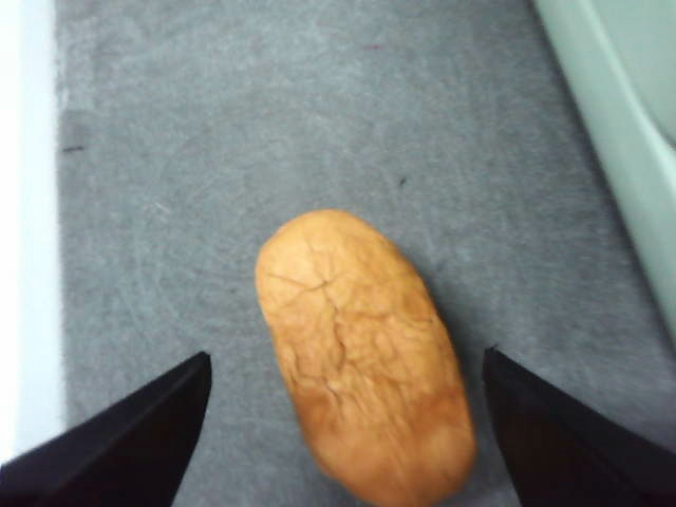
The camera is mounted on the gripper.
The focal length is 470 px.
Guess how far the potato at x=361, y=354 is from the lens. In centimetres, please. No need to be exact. 13
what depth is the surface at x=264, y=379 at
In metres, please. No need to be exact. 0.17
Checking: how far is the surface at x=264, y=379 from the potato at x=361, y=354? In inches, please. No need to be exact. 2
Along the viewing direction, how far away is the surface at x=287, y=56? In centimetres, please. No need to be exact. 22
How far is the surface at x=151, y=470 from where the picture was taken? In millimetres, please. 93
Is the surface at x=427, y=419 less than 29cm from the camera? Yep
